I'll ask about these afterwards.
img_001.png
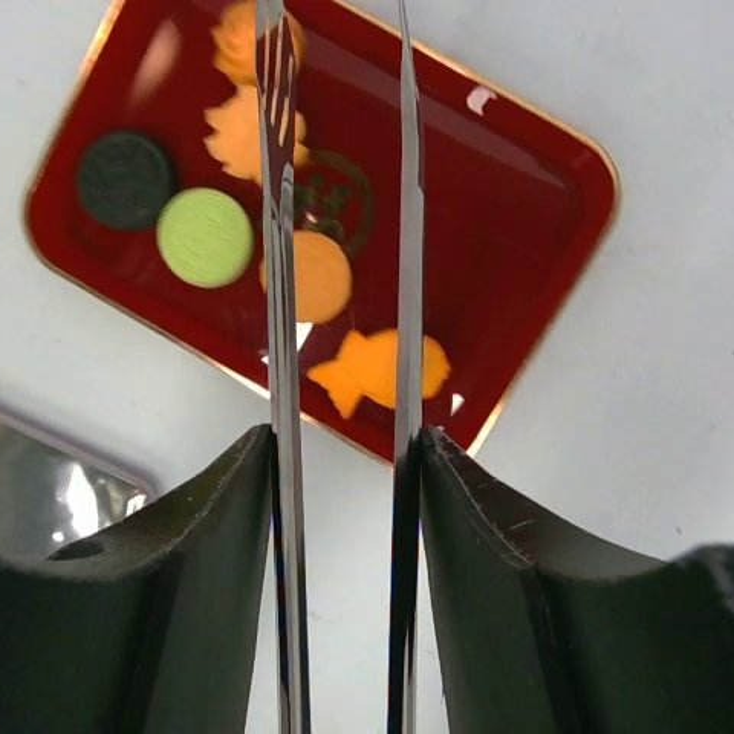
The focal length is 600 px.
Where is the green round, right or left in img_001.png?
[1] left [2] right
[1]
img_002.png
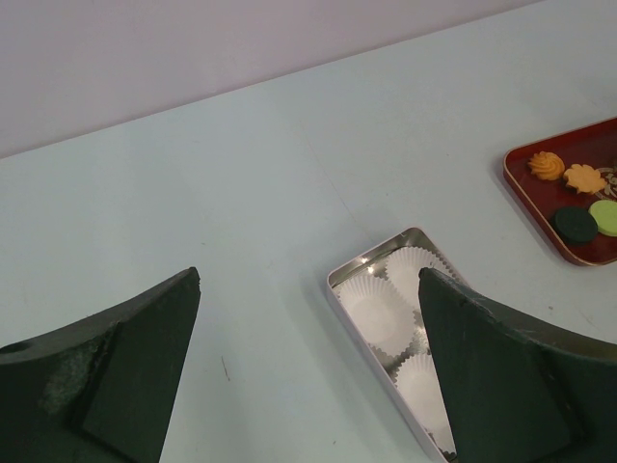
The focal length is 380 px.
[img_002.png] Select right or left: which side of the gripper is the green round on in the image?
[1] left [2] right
[2]
